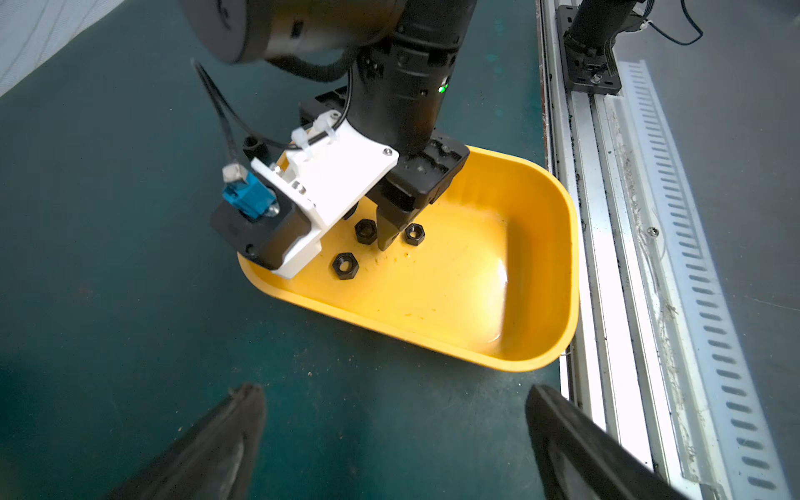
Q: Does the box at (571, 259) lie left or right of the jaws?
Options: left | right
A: right
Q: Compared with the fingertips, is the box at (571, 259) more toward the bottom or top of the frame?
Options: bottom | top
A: top
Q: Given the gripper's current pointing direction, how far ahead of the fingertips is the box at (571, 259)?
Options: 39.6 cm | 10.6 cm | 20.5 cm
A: 10.6 cm
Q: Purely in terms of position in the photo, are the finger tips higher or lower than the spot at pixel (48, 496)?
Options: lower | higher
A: higher
